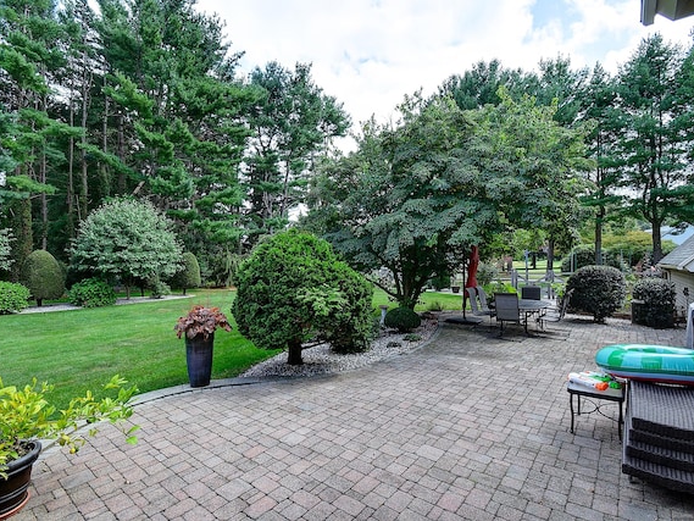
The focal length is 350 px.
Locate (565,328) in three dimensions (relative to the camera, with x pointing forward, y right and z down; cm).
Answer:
(843, 520, 162)

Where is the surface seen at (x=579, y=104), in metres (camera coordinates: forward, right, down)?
(18.46, 12.15, -8.16)

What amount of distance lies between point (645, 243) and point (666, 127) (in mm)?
9469

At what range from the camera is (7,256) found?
1293cm

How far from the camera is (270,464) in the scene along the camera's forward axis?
282 cm

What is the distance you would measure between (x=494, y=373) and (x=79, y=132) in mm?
19301

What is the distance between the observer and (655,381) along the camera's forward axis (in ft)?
9.79

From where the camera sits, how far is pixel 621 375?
3.07 metres

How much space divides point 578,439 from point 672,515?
1.04m

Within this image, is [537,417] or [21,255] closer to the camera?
[537,417]

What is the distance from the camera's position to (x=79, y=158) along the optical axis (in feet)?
61.4

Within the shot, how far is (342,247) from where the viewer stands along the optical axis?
27.0ft

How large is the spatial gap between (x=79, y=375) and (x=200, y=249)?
1547 centimetres

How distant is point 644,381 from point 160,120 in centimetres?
1989

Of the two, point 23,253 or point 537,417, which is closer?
point 537,417

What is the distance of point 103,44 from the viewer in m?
18.3

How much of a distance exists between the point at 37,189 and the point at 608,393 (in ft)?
61.3

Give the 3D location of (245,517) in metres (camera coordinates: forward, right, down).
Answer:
(2.21, -0.65, 1.64)

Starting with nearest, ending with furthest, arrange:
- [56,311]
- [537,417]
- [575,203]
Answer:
[537,417] → [575,203] → [56,311]

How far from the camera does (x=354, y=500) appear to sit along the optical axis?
2379mm

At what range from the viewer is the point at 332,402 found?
412 cm

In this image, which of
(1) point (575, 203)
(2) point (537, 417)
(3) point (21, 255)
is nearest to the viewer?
(2) point (537, 417)

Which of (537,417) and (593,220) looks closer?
(537,417)
